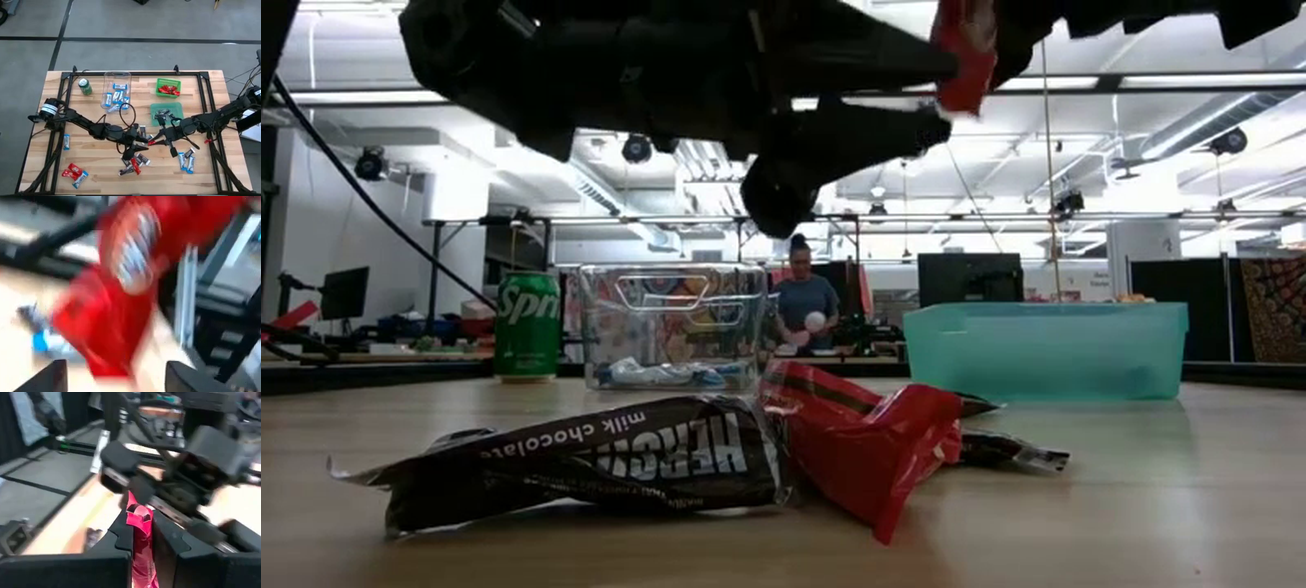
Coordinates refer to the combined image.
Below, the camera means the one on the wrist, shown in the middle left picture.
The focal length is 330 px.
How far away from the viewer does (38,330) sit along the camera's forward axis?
1.123ft

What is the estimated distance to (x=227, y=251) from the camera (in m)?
2.30

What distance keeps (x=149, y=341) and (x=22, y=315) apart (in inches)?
6.72

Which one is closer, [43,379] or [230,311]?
[43,379]

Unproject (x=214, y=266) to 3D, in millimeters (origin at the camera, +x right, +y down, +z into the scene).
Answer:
(561, -181, 2329)

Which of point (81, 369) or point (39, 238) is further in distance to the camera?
point (39, 238)

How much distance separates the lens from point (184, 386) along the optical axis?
0.293ft

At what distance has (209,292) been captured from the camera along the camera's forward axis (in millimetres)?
649

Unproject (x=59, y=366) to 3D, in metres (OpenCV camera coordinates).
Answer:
(-0.022, 0.022, 0.096)

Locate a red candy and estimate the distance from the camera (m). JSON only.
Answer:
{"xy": [130, 264], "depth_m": 0.103}

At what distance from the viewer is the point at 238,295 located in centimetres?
70.8

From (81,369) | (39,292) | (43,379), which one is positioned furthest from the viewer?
(39,292)

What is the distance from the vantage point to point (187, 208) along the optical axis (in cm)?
9.5

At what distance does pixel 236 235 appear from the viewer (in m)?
2.27

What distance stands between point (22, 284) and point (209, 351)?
36.8 cm

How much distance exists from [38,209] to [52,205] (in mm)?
34

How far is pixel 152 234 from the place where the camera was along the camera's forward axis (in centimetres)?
10.0

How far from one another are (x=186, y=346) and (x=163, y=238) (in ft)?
1.24
